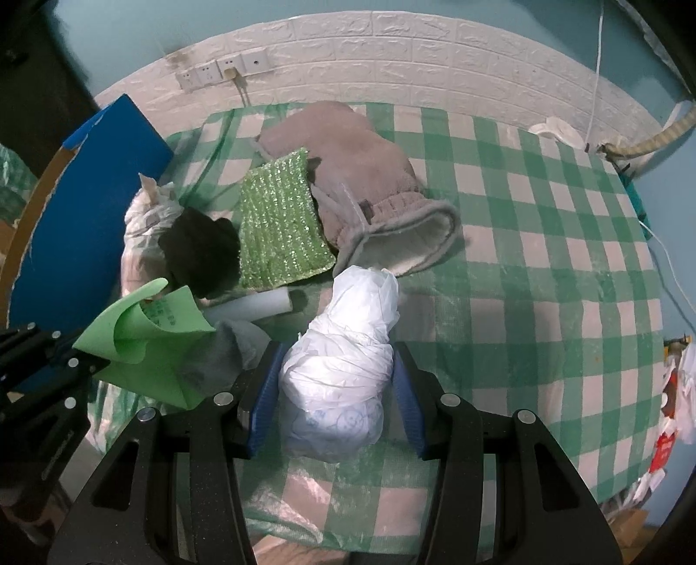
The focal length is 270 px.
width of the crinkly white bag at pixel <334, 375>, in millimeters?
Roughly 43 millimeters.
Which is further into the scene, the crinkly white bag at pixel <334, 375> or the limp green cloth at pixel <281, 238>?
The limp green cloth.
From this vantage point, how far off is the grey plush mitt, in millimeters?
Roughly 156 millimeters.
